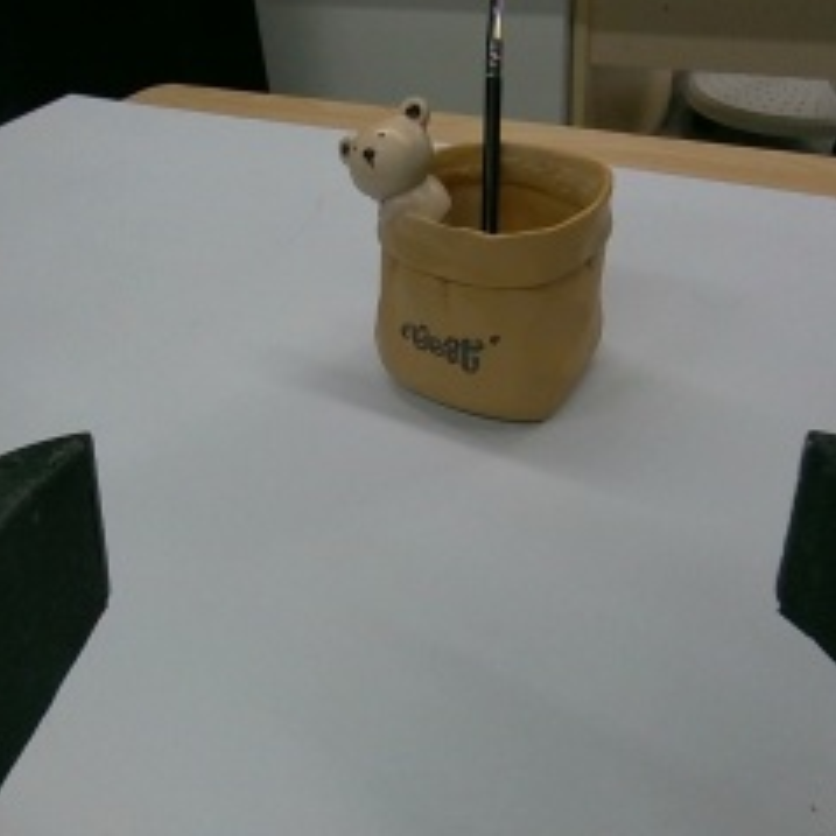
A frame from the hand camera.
Would a 90 mm gap between the fingers be wide enough for the tan bag-shaped pot at pixel (491, 295)?
Answer:
Yes.
Which vertical direction in the frame gets the small bear at pixel (386, 152) over to the tan bag-shaped pot at pixel (491, 295)?
Answer:
Down.
